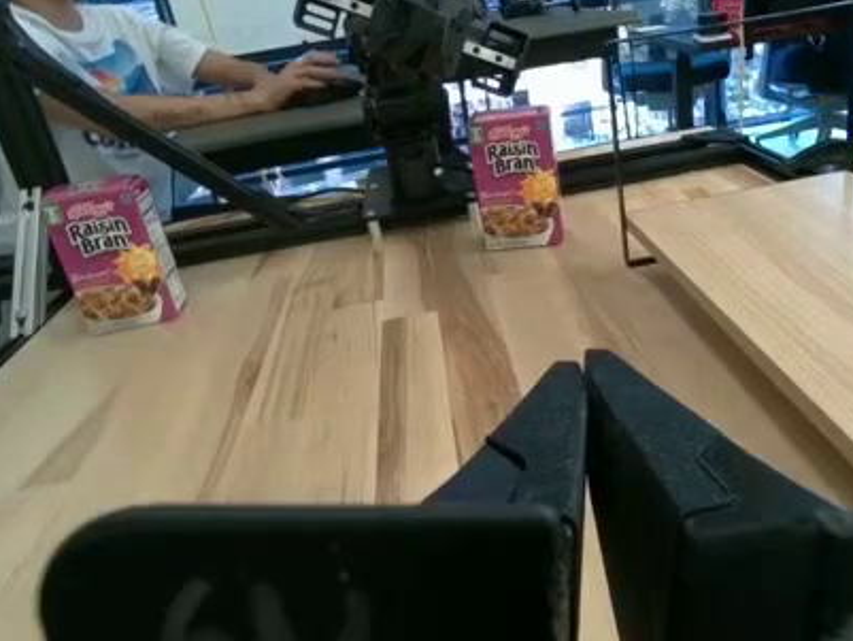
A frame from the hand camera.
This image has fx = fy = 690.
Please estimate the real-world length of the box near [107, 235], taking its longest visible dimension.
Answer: Roughly 123 millimeters.
